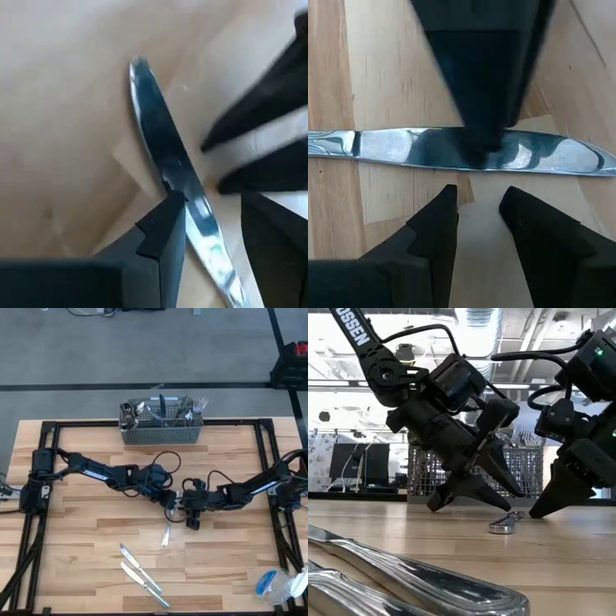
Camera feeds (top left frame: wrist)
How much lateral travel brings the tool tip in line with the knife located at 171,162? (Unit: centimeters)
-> left by 1.9 centimeters
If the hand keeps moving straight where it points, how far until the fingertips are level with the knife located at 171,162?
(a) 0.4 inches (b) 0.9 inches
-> (b)
